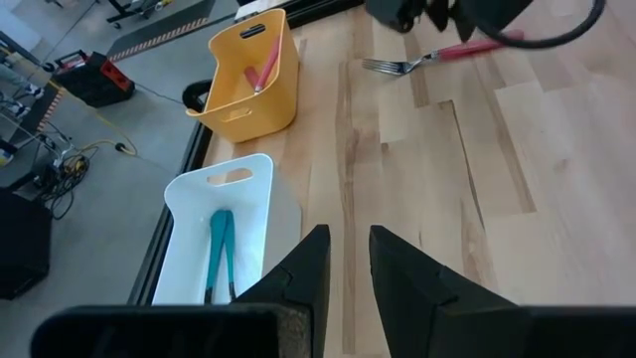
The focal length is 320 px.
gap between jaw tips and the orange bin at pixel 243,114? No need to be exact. about 34 centimeters
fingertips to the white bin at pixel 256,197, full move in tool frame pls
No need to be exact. left by 9 centimeters; down by 9 centimeters; forward by 25 centimeters
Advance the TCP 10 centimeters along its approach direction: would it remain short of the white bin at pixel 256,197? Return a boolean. true
